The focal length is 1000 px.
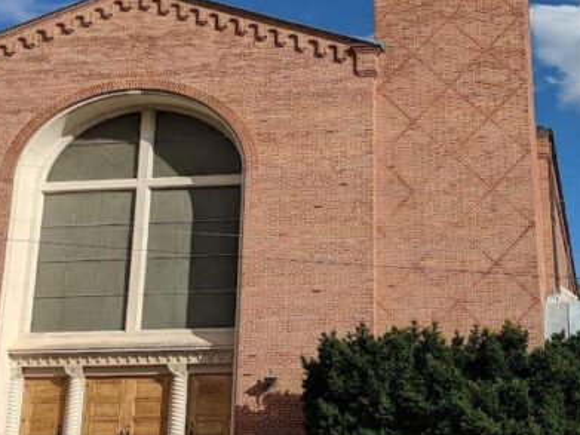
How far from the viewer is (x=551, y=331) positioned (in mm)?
22883

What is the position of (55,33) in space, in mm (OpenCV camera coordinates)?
(-5526, -4382, 24330)

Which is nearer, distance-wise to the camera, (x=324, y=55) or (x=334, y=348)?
(x=334, y=348)

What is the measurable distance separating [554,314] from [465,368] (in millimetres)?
7729

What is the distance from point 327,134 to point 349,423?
751 cm

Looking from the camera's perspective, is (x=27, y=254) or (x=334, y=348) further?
(x=27, y=254)

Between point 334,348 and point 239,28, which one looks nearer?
point 334,348

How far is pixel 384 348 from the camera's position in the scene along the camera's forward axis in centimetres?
1688

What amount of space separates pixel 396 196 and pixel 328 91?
2831 mm

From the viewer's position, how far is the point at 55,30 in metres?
24.3

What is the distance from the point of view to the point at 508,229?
68.8ft

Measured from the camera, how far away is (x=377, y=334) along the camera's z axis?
2073 cm

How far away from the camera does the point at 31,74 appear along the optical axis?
952 inches

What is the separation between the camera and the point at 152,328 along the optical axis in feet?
73.9

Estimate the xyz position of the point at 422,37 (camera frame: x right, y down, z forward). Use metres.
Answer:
(3.07, -4.18, 23.06)

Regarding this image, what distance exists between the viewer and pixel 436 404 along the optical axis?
16.1 meters

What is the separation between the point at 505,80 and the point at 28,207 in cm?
1126

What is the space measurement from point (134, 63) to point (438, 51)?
23.2 feet

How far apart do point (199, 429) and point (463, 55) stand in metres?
10.1

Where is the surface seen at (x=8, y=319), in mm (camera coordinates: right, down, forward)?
(-6117, 2219, 22779)

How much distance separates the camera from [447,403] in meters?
16.0
